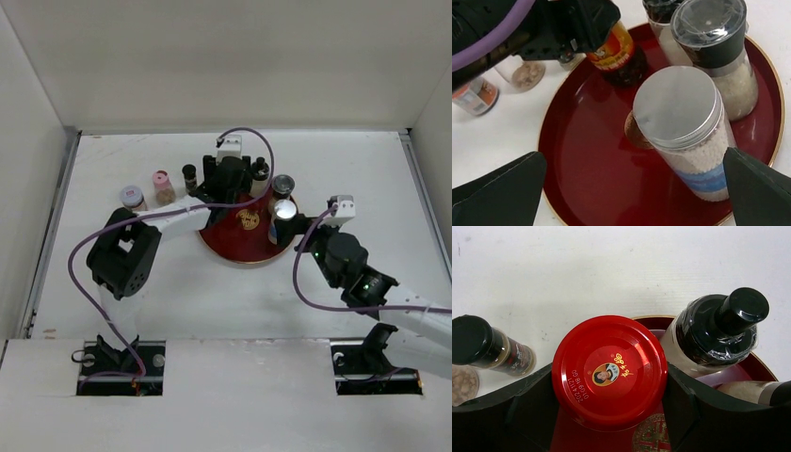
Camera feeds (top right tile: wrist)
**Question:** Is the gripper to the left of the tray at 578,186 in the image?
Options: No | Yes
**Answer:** No

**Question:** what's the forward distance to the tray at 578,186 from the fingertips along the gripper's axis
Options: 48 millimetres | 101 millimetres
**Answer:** 101 millimetres

